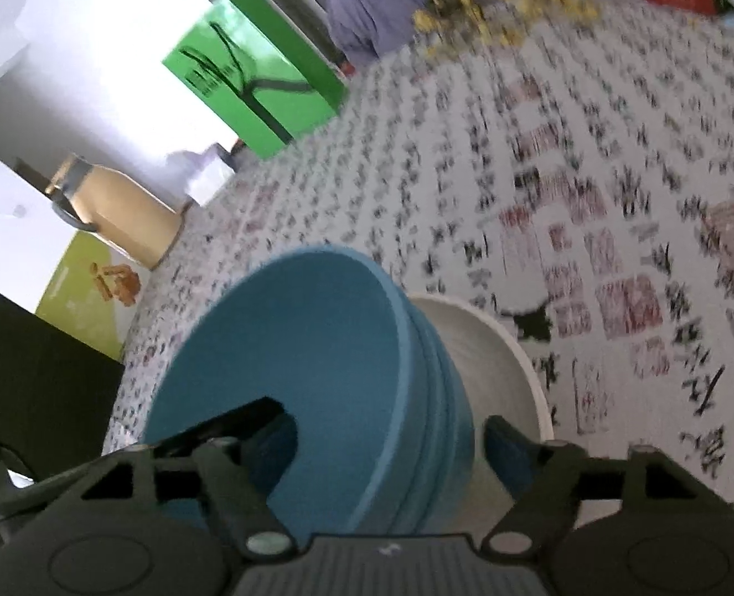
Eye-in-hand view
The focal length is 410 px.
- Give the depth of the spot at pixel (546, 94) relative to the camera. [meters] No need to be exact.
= 0.34
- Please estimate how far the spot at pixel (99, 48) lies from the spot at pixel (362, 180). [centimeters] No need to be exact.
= 341
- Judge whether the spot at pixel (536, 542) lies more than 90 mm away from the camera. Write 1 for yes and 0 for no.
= 0
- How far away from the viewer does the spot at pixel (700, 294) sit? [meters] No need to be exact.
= 0.17
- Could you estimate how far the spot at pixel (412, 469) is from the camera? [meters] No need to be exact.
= 0.10
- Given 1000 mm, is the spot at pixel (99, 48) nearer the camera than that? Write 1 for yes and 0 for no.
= 0
